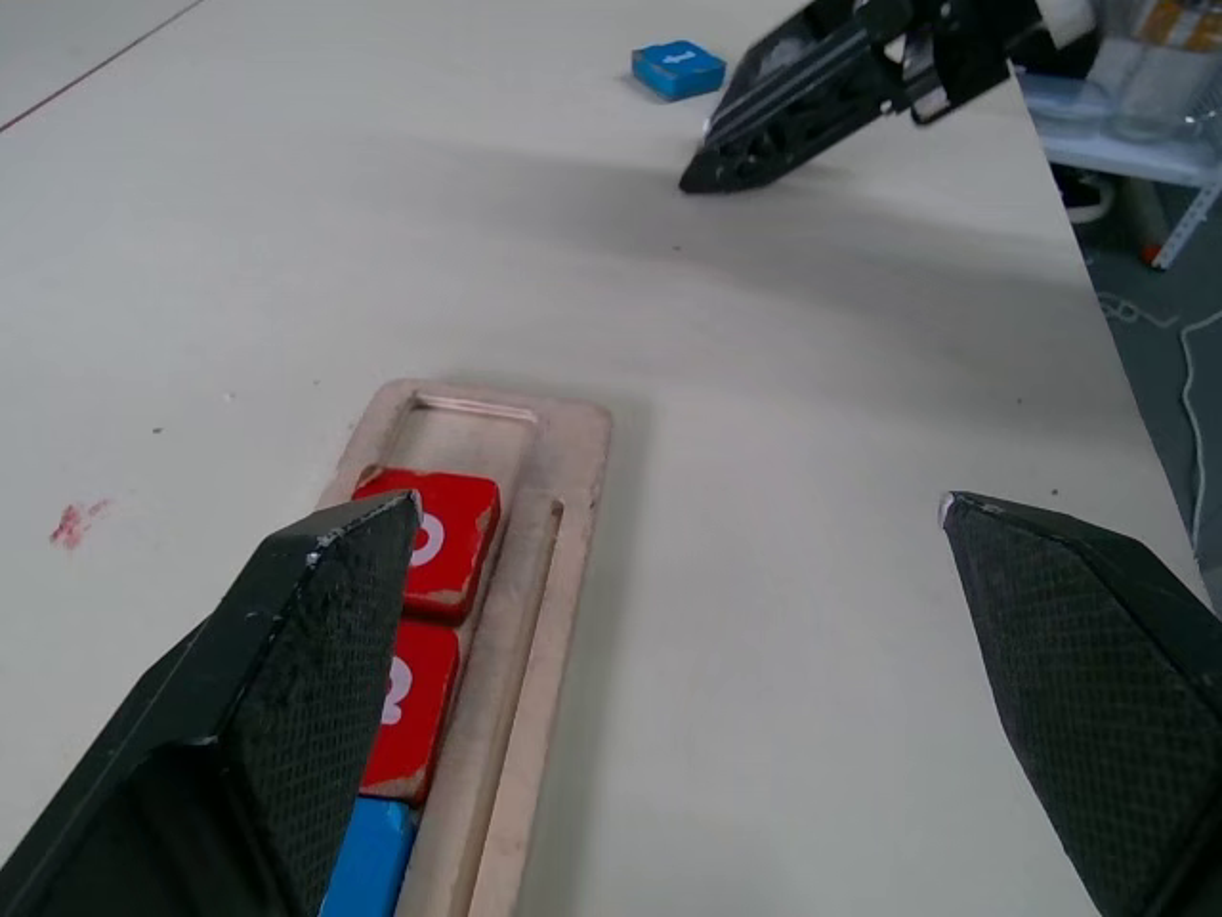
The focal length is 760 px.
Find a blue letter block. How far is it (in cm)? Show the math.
Position in the image: (678, 69)
Edge pixels: (636, 78), (724, 62)
Size in the image = sqrt((724 - 636)^2 + (78 - 62)^2) = 89 px
Actual size ≈ 3.7 cm
Distance = focal length * actual size / size in the image = 760 * 3.7 / 89 = 31.6 cm
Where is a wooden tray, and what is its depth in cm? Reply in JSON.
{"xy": [554, 574], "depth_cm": 15.4}
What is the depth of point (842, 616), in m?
0.158
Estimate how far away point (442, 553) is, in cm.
15.3
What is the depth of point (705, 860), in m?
0.125
